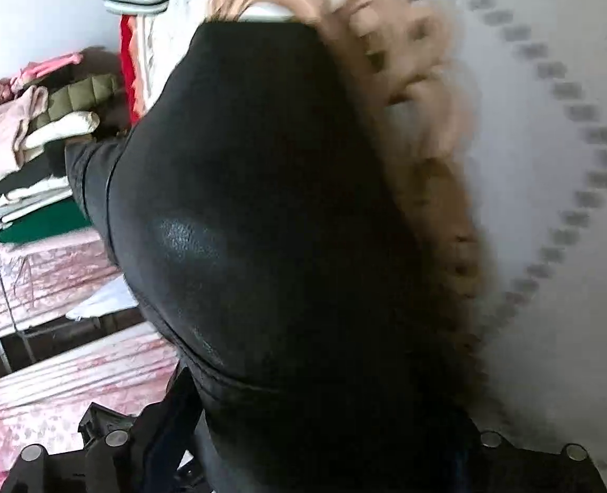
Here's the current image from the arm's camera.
Is it the surface at column 72, row 124 or the surface at column 100, row 120 that's closer to the camera?
The surface at column 72, row 124
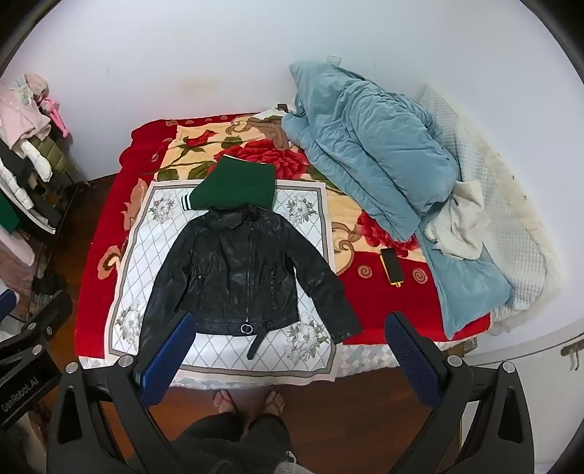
Is it the surface at column 371, row 136 or the surface at column 259, row 357 that's closer to the camera?
The surface at column 259, row 357
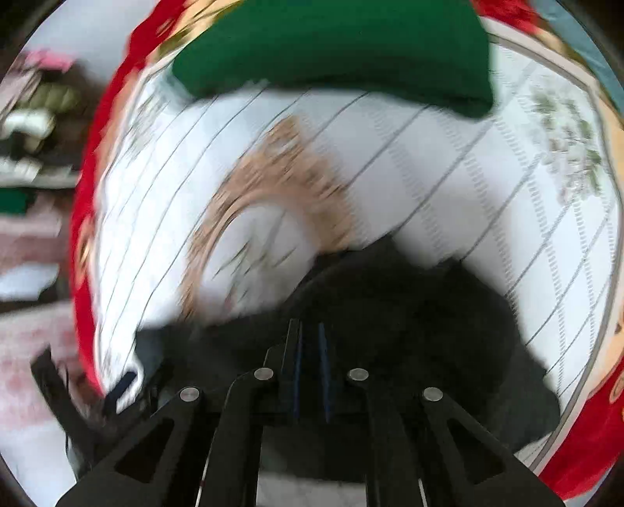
Is it the surface at column 114, row 343 or the surface at column 369, row 384 that's closer to the camera?
The surface at column 369, row 384
